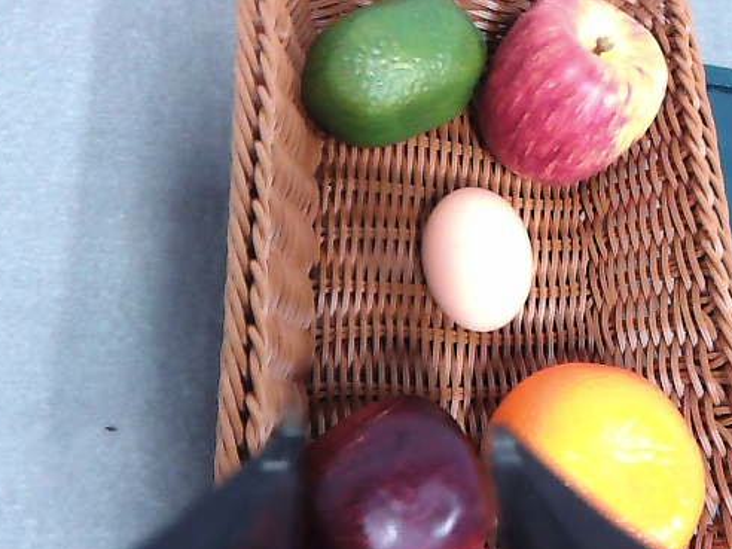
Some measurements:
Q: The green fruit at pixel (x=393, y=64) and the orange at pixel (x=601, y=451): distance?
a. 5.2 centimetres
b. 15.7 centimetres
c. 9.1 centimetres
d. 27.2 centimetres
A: b. 15.7 centimetres
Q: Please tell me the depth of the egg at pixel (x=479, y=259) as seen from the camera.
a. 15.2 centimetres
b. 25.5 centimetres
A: b. 25.5 centimetres
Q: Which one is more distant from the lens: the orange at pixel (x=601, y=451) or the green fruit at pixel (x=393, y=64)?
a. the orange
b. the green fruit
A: b. the green fruit
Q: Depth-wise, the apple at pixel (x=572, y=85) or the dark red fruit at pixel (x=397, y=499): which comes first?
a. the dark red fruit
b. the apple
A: a. the dark red fruit
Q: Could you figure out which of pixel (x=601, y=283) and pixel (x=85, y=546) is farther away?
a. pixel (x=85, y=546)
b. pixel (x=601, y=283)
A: b. pixel (x=601, y=283)
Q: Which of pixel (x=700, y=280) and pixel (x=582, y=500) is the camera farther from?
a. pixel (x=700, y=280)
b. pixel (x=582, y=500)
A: a. pixel (x=700, y=280)
